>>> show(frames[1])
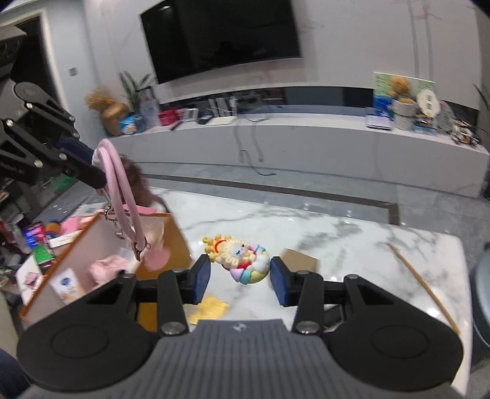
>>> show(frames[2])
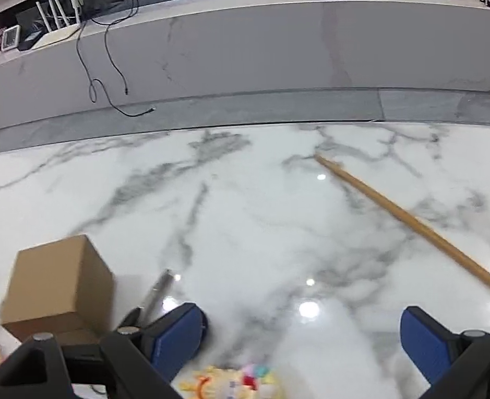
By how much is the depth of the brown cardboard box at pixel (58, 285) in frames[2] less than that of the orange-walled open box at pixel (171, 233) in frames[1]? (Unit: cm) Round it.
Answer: 17
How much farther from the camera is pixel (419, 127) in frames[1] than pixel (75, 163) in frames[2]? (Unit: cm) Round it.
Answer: 54
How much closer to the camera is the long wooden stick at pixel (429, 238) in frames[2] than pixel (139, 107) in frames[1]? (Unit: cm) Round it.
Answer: 162
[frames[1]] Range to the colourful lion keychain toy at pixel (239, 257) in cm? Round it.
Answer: 14
